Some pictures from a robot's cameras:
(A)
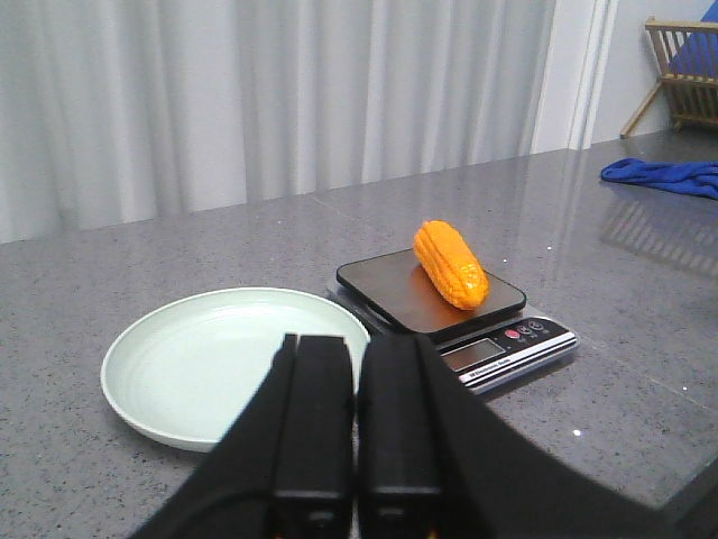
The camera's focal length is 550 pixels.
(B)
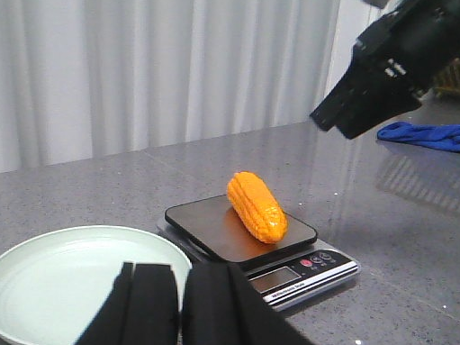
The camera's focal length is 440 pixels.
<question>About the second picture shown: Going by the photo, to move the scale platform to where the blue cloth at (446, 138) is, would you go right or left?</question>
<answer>Right</answer>
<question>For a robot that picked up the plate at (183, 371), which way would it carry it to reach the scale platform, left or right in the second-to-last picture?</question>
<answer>Right</answer>
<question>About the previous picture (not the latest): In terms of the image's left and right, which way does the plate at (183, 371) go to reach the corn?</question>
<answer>Right</answer>
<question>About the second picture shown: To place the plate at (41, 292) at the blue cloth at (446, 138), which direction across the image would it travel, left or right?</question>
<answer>Right</answer>
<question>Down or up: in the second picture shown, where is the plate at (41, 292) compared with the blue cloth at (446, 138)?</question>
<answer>Down</answer>
